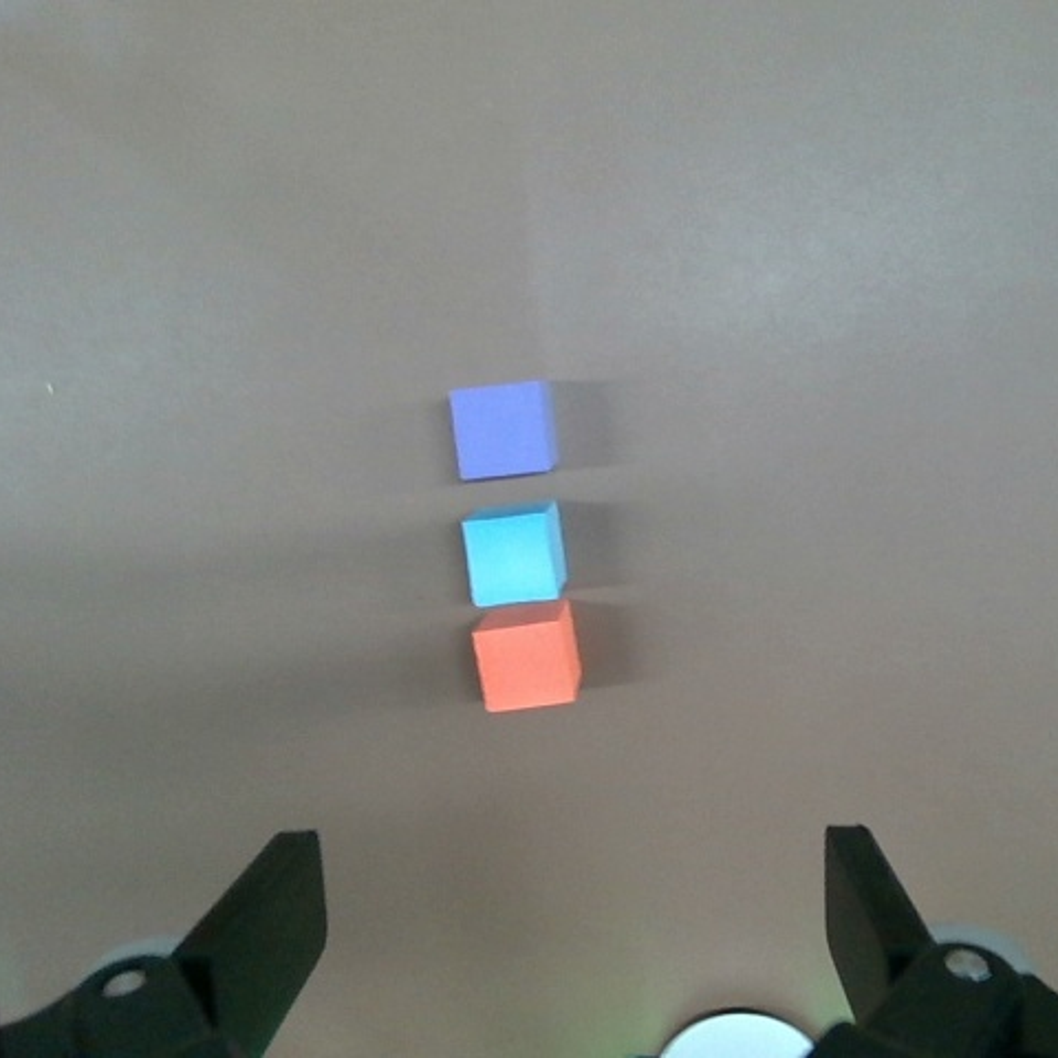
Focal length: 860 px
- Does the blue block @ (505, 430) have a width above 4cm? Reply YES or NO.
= YES
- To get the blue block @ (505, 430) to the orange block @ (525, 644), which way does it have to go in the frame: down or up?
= down
